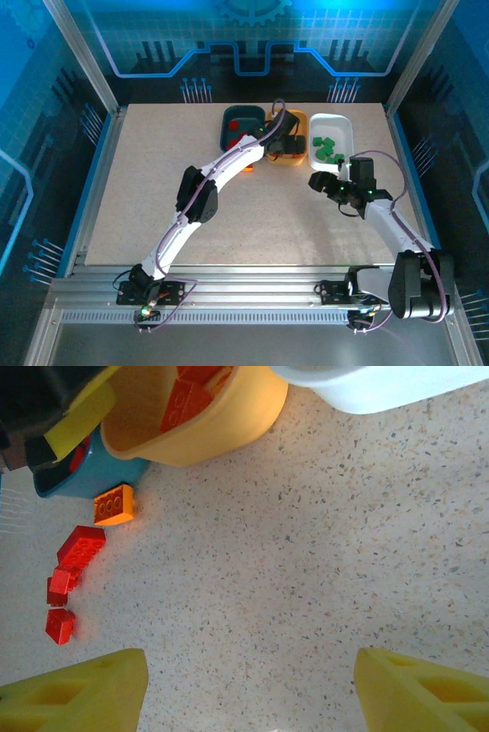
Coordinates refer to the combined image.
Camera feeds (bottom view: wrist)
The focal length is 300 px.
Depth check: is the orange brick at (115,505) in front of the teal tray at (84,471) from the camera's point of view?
no
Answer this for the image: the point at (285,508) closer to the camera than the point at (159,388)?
yes
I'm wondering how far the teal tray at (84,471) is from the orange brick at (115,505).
Approximately 2.1 inches.
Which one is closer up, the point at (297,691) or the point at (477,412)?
That would be the point at (477,412).
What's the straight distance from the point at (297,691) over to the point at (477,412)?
Approximately 7.4 inches.
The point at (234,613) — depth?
9.3 inches, roughly.
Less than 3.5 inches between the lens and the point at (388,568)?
no
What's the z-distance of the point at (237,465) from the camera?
9.6 inches or so.
